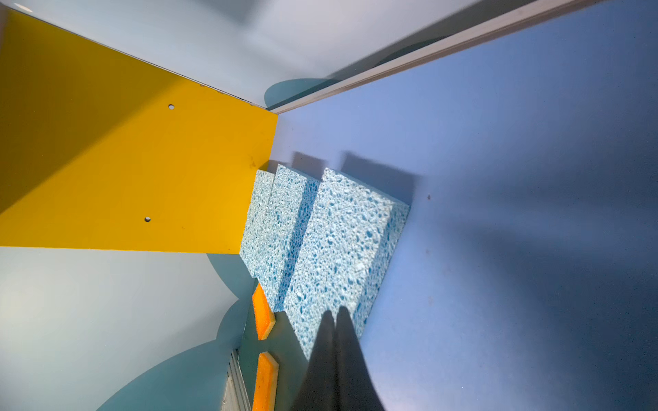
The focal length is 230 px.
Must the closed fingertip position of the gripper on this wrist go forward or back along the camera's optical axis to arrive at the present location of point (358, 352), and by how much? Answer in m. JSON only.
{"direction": "back", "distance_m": 0.027}

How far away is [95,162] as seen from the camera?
0.244 m

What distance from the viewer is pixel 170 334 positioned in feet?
2.217

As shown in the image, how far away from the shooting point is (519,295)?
0.085 m

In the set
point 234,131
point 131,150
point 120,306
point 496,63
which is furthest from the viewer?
point 120,306

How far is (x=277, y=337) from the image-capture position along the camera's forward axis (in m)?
0.529

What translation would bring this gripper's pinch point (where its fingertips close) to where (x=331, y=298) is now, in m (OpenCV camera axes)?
(0.002, 0.017, 0.057)

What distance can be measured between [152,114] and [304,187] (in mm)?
208

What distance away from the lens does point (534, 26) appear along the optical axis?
0.312 feet

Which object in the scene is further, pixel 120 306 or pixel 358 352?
pixel 120 306

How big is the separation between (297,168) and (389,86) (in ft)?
0.440

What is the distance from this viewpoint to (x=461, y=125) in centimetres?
11.1

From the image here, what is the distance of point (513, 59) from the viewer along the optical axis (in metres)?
0.099

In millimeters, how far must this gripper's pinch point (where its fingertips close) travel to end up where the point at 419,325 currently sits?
50

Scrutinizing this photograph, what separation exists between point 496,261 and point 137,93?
0.348m

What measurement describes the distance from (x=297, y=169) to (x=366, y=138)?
4.39 inches

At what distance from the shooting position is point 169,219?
11.24 inches

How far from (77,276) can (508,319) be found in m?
0.837

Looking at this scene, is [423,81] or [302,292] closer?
[423,81]

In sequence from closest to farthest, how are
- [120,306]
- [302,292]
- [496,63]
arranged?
[496,63] < [302,292] < [120,306]

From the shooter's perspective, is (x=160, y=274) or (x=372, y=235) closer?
(x=372, y=235)

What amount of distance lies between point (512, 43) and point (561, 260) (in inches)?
3.35

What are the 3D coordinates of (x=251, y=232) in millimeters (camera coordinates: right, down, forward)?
(-107, 53, 310)

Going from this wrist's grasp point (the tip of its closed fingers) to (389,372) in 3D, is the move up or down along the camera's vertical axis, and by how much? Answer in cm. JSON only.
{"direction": "down", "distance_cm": 4.0}

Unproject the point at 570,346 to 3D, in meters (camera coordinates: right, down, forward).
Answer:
(0.076, 0.047, 0.073)

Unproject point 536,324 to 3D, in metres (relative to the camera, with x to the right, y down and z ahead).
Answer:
(0.072, 0.044, 0.080)

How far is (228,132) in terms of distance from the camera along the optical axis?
310 mm
